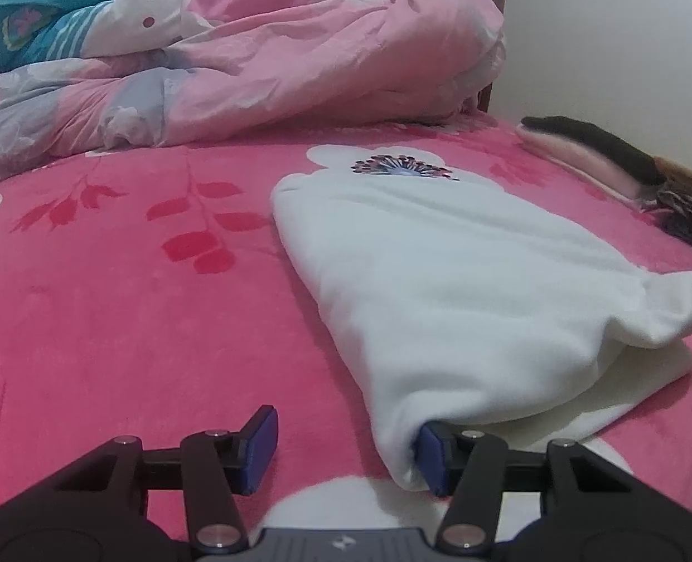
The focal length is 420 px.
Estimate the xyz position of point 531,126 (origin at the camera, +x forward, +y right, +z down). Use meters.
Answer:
(0.740, 0.370, -0.318)

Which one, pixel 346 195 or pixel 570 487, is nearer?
pixel 570 487

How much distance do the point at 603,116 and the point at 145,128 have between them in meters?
1.721

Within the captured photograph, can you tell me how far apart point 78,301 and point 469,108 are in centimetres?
103.7

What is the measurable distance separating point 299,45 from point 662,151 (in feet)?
4.697

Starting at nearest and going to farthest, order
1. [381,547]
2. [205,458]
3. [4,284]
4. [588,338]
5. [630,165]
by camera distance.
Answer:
[381,547], [205,458], [588,338], [4,284], [630,165]

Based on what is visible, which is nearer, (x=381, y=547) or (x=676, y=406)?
(x=381, y=547)

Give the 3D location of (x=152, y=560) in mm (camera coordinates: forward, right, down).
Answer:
(47, -29, 42)

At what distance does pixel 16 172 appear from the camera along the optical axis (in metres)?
0.474

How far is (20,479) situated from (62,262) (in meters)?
0.210

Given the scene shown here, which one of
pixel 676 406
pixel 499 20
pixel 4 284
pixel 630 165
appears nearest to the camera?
pixel 676 406

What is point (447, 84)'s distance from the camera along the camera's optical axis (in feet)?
2.301

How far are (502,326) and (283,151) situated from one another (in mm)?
456

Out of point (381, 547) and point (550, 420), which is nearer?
point (381, 547)

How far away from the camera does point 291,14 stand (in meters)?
0.626

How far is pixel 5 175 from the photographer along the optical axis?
45.4 centimetres

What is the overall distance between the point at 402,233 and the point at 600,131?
70.3 cm

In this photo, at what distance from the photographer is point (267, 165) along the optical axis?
50.1 cm

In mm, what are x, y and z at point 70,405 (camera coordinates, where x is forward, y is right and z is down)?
(170, -139, 60)

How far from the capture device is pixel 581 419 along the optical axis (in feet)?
0.577

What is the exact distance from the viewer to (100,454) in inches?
2.99

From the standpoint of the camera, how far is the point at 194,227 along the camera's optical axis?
34.6 centimetres

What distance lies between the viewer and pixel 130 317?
235 mm
